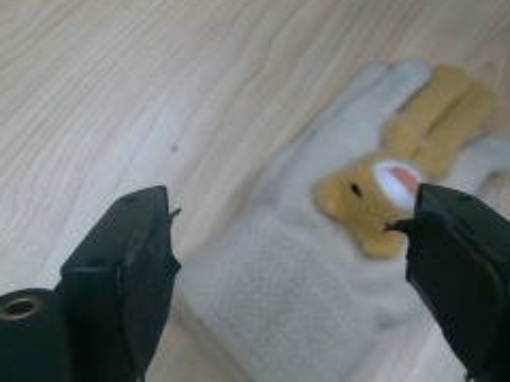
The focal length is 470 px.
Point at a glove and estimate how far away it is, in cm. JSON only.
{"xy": [289, 299], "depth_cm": 16.9}
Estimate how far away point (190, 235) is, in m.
0.217
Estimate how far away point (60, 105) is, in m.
0.234
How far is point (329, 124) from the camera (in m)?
0.212
